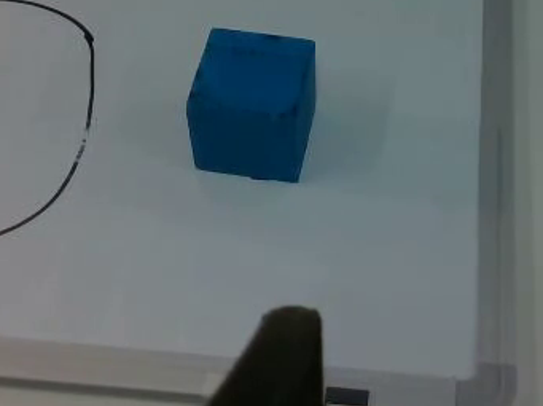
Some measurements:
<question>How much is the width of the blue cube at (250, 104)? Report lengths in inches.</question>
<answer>2.3 inches.</answer>
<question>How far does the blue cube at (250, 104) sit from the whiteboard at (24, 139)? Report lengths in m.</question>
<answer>0.127 meters.</answer>
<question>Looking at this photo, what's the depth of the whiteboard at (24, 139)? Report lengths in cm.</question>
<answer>46.9 centimeters.</answer>
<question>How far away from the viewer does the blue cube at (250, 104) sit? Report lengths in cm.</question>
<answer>41.8 centimeters.</answer>
